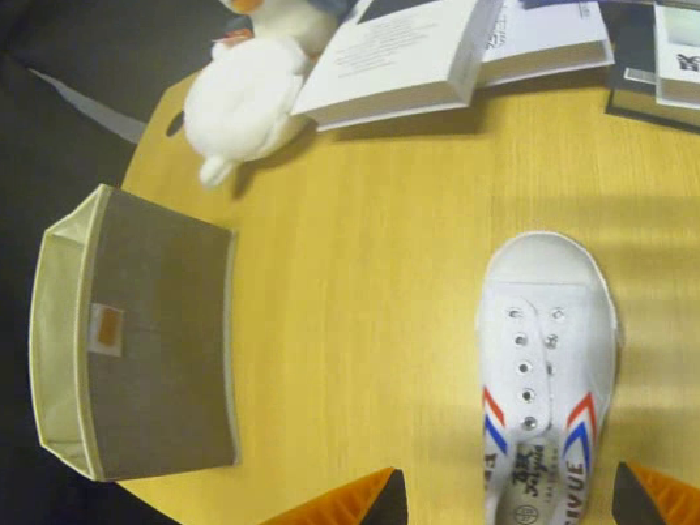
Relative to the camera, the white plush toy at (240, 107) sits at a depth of 38.5 centimeters.
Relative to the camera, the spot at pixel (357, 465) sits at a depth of 30.2 centimeters.
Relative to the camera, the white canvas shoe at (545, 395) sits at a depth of 20.1 centimeters.
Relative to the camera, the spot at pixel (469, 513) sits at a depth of 24.4 centimeters.
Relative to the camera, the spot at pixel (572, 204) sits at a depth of 27.5 centimeters.
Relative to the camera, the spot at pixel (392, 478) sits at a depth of 13.5 centimeters.
